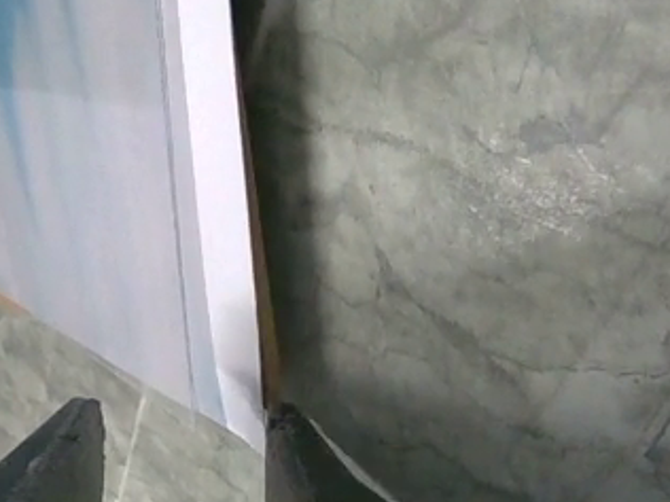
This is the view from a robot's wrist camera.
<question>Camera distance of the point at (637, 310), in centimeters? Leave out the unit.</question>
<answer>10.3</answer>
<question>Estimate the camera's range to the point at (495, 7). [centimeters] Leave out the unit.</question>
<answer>10.7</answer>
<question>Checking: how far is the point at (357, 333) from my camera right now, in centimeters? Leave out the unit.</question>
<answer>14.0</answer>
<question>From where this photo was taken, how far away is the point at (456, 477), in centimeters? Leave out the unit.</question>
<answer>13.1</answer>
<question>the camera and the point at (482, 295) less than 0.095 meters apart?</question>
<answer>no</answer>
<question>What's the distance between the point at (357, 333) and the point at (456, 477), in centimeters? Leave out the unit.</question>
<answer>2.5</answer>
